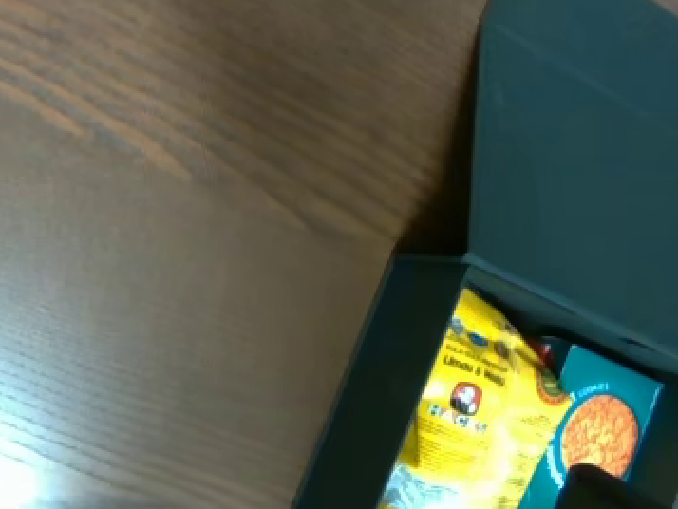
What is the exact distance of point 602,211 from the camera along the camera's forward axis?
39.3 cm

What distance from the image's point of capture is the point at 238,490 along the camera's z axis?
36.6cm

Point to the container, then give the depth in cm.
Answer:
(599, 181), 40.5 cm

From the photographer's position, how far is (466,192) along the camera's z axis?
16.42 inches

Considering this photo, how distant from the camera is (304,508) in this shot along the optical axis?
0.367 meters

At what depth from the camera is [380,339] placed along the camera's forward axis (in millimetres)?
371

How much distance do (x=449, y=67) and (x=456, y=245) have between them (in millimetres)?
114

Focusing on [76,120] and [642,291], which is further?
[642,291]

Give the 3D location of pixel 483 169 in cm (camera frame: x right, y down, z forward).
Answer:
(7.8, -4.6, 35.5)

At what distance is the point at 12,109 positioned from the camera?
0.312 metres

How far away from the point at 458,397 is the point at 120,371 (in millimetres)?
189

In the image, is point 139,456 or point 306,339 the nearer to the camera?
point 139,456

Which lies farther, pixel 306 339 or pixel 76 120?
pixel 306 339

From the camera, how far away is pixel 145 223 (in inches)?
13.39

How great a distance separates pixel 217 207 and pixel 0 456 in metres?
0.184

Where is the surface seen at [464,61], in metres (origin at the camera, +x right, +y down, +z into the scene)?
(0.079, -0.124, 0.413)

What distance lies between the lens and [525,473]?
37.0 cm

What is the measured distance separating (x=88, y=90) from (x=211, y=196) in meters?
0.089
